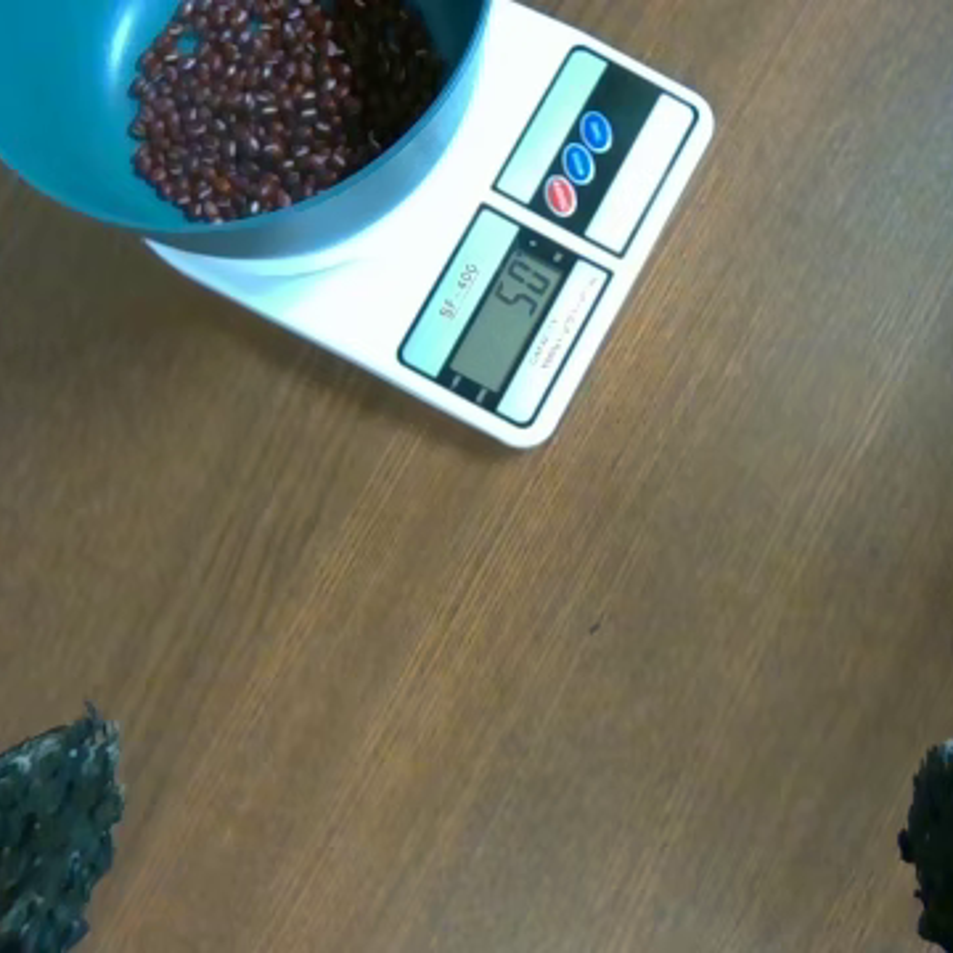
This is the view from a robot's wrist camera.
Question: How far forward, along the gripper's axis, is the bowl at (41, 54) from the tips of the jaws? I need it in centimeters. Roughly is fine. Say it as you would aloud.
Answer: Twenty-four centimetres

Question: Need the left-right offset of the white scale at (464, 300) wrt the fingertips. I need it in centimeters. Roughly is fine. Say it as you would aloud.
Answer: Two centimetres to the left

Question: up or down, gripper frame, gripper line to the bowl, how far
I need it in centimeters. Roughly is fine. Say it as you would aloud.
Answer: Seven centimetres up

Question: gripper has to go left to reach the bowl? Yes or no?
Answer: Yes

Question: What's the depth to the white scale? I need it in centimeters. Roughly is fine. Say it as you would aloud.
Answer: Thirty-two centimetres

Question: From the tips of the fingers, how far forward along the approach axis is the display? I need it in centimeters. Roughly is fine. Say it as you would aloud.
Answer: Twenty-five centimetres

